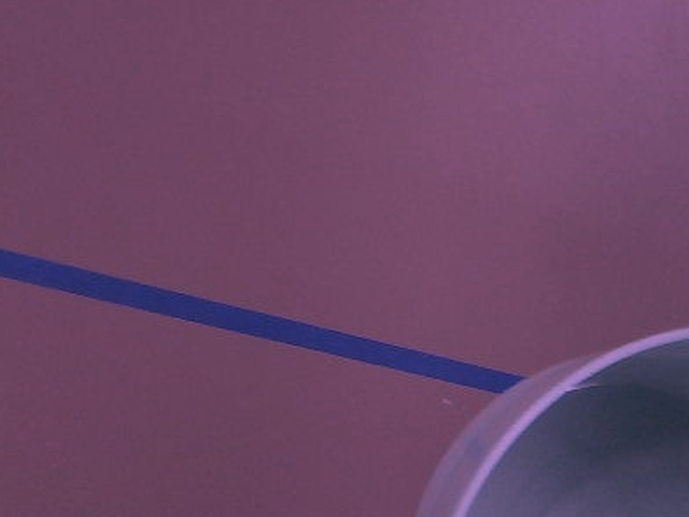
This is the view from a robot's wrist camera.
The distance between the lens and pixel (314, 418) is 34.7 cm.
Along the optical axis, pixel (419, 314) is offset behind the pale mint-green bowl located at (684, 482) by 14.3 cm.
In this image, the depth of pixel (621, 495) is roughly 21.9 cm.
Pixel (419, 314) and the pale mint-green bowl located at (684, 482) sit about 15.8 cm from each other.
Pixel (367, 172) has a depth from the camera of 35.5 cm.
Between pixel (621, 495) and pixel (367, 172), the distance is 18.1 cm.
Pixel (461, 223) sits 36.9 cm from the camera.
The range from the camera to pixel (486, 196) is 37.2 cm.
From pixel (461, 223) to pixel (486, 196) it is 1.8 cm.
